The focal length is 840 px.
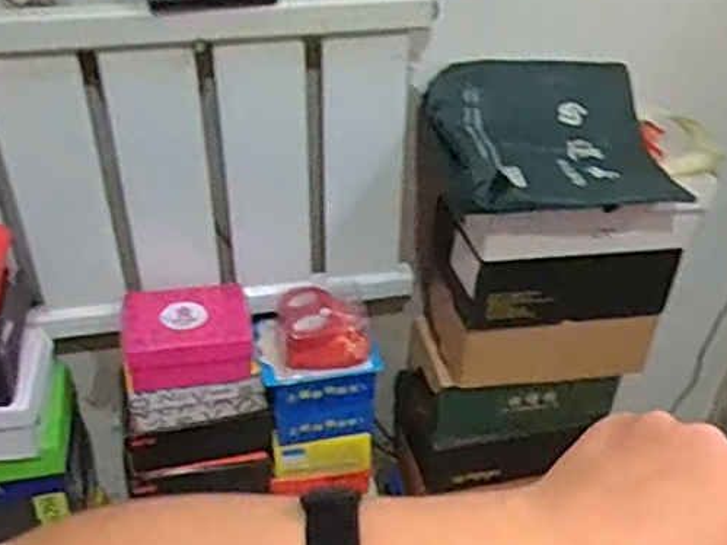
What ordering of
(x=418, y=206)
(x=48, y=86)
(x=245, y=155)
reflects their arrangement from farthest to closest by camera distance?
(x=418, y=206) → (x=245, y=155) → (x=48, y=86)

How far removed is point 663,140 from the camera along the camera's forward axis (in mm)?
1268

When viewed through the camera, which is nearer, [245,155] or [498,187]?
[498,187]

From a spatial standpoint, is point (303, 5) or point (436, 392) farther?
point (436, 392)

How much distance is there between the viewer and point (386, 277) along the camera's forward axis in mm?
1359

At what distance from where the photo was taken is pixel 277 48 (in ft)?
3.719

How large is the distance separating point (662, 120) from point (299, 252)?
58.4cm

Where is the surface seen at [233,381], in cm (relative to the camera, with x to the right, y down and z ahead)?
(-18.8, 15.9, 121.8)

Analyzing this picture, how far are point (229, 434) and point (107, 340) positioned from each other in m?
0.246

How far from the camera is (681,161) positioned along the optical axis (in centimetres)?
119.6

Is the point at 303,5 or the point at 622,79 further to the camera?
the point at 622,79

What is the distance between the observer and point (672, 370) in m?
1.748

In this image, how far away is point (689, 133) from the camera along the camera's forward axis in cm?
127.6

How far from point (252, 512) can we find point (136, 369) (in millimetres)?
893

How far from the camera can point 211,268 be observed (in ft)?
4.235

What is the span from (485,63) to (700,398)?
3.213 feet

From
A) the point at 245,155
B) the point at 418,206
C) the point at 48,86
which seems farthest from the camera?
the point at 418,206

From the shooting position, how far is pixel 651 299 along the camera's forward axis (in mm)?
1306

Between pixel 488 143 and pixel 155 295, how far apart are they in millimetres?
536

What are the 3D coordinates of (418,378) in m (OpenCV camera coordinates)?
(0.097, 0.185, 1.454)

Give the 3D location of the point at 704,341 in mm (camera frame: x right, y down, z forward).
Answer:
(709, 144, 1725)

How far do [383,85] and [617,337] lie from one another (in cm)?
54.7

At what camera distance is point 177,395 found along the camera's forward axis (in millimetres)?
1203
